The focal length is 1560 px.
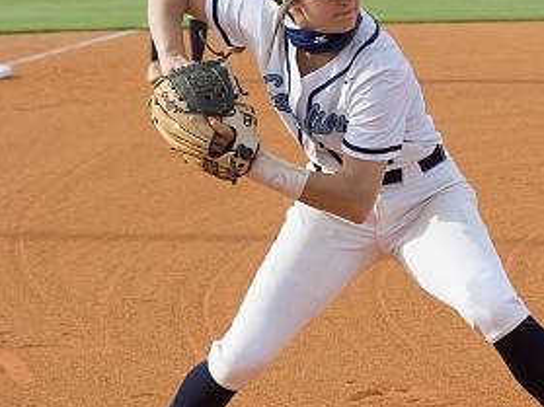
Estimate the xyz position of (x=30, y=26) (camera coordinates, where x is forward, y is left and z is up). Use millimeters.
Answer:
(20174, 3122, 2293)

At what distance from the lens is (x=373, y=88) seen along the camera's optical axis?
4412 millimetres

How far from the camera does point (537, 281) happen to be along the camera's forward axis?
752 cm

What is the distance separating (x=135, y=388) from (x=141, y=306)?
3.79 feet

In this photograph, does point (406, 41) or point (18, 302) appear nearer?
point (18, 302)

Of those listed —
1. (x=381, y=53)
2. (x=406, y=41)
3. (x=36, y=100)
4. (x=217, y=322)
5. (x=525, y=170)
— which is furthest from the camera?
(x=406, y=41)

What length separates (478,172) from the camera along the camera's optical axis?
10141 mm

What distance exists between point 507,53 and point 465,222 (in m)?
12.0

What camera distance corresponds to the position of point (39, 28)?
19.8 metres

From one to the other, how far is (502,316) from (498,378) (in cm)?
163

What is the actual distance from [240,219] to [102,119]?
359cm

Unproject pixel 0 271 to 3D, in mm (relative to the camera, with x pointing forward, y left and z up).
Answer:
(7810, 1343, -337)

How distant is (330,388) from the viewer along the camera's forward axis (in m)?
6.06

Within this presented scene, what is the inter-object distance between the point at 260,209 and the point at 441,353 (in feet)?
9.59

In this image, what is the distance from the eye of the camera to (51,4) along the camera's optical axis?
24.4 metres

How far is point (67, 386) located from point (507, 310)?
2182mm

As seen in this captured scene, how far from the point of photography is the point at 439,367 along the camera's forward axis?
628cm

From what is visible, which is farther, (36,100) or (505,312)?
(36,100)

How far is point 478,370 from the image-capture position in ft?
20.5

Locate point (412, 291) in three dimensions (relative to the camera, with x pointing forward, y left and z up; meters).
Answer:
(7.49, -0.67, -0.42)

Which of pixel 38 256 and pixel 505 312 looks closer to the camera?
pixel 505 312

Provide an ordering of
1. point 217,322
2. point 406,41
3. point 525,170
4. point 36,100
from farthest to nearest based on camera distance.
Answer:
point 406,41 > point 36,100 > point 525,170 > point 217,322

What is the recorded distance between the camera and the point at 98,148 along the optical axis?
36.3ft
